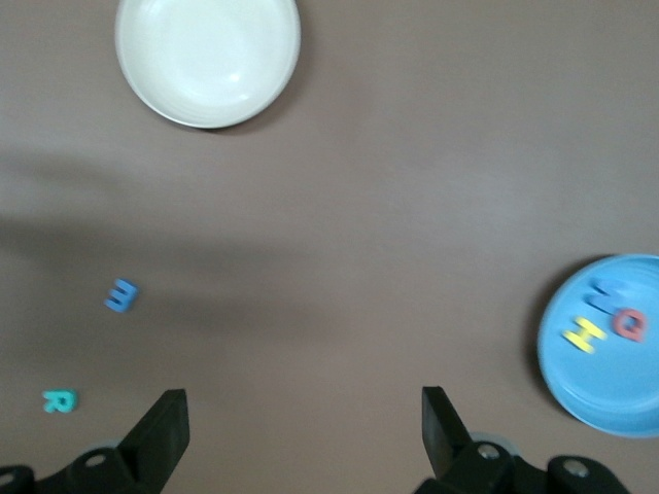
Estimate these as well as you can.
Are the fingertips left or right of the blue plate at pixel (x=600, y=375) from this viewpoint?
Left.
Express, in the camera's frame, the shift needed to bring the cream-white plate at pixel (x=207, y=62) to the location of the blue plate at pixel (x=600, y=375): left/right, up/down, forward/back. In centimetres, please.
Right by 44 centimetres; down by 35 centimetres; back by 1 centimetre.
